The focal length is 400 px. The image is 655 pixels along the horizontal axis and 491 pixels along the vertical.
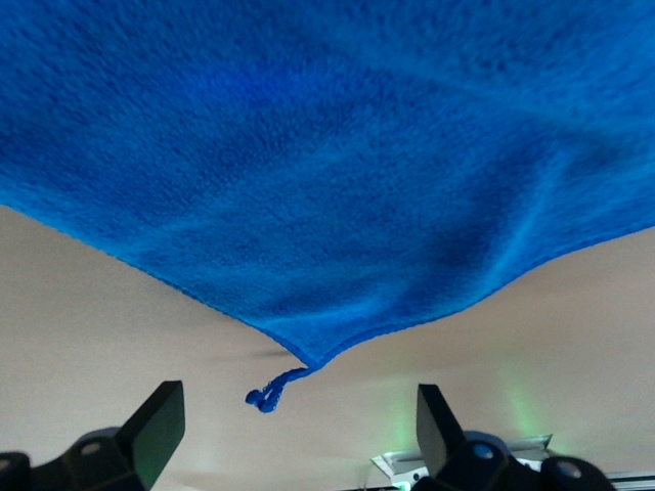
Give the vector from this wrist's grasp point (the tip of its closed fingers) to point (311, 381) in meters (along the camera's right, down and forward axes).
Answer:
(-0.001, 0.023, 0.081)

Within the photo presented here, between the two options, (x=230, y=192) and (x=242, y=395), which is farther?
(x=242, y=395)

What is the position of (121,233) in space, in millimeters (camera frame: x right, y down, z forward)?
(-70, -4, 132)

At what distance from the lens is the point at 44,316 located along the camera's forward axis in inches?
6.83

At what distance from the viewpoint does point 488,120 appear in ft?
0.342

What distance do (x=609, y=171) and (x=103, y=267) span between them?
0.174 metres

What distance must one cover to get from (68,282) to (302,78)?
126mm

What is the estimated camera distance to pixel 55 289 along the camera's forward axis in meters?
0.158

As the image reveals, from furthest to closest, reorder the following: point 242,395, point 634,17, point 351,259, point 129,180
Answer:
point 242,395 → point 351,259 → point 129,180 → point 634,17

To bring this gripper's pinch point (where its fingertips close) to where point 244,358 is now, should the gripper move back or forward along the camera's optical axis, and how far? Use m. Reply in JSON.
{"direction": "forward", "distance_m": 0.052}

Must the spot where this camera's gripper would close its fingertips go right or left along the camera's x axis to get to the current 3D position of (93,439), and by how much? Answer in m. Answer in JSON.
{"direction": "left", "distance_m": 0.054}

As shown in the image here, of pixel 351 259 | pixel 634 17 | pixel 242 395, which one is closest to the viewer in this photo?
pixel 634 17

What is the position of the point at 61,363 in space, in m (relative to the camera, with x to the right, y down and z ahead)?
(-0.145, 0.063, 0.212)

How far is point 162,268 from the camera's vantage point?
0.148 meters

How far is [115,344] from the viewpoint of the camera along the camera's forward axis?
0.646ft

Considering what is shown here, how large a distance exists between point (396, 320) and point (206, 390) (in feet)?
0.472

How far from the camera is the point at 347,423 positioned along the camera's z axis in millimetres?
326

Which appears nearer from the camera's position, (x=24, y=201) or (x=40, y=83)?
(x=40, y=83)

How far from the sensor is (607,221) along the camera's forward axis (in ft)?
0.444

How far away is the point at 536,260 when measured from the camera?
0.493 ft

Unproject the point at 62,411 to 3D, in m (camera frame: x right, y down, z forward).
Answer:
(-0.185, 0.114, 0.271)

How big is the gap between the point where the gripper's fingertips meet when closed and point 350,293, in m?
0.045

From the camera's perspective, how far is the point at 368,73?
9.3cm

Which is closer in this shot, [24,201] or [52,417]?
[24,201]

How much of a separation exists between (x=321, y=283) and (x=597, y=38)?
11.3 cm

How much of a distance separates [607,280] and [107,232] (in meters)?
0.200

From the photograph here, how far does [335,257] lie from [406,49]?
0.077 metres
